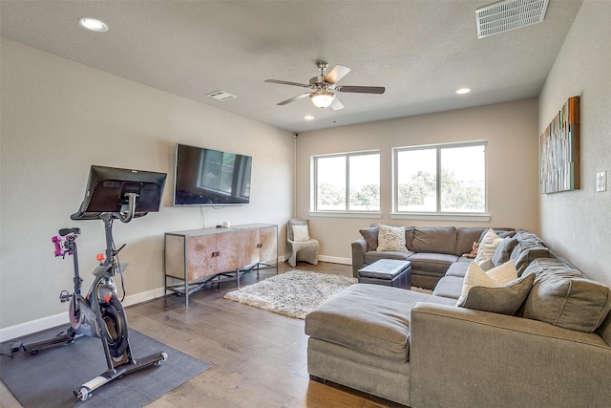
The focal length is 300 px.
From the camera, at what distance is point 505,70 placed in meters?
3.34

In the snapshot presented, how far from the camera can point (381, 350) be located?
69.6 inches

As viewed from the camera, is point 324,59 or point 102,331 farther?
point 324,59

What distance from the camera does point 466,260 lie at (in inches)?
157

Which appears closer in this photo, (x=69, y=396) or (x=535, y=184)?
(x=69, y=396)

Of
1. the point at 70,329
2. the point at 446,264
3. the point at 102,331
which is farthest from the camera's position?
the point at 446,264

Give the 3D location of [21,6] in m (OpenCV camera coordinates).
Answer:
(-2.14, -1.49, 2.25)

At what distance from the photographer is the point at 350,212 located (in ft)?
19.3

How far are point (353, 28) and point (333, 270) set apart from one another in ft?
12.7

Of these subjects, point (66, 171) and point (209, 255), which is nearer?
point (66, 171)

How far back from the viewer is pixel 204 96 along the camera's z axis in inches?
164

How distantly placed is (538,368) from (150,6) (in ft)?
10.8

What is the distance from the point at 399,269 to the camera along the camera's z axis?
3.40m

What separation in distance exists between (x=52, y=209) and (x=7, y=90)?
1.14 m

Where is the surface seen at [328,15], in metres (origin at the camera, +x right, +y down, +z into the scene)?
(0.18, -1.47, 2.33)

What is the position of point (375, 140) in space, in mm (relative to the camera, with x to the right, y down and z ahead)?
(1306, -1173, 5566)

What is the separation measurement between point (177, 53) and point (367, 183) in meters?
3.91

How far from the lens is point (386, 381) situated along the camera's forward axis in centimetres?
179

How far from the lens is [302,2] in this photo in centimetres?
218

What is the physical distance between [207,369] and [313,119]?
4314mm

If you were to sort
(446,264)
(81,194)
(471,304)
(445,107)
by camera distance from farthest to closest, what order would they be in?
1. (445,107)
2. (446,264)
3. (81,194)
4. (471,304)

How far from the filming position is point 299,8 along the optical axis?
2238mm

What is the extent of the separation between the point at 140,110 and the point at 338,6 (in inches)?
109
